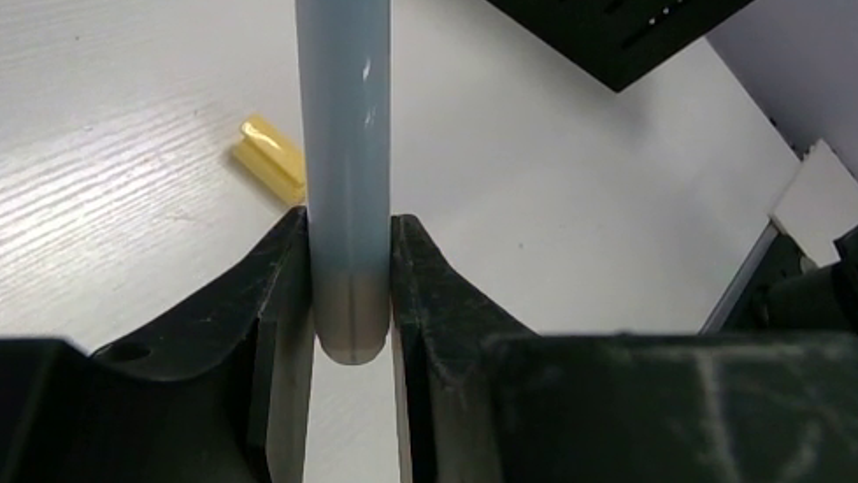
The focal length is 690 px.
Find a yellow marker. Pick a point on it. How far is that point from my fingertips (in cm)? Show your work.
Where the fingertips would meet: pixel (353, 223), depth ≈ 14.9 cm
Yellow marker: pixel (267, 155), depth ≈ 32.3 cm
Ahead = object depth − fingertip depth = 32.3 − 14.9 = 17.4 cm
Right of the fingertips ≈ -4.7 cm
Down from the fingertips ≈ -1.3 cm
Total distance = √(ahead² + right² + down²) = √(17.4² + (-4.7)² + (-1.3)²) = 18.1 cm
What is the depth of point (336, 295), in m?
0.117
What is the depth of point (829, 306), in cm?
44.1
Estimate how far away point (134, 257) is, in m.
0.283
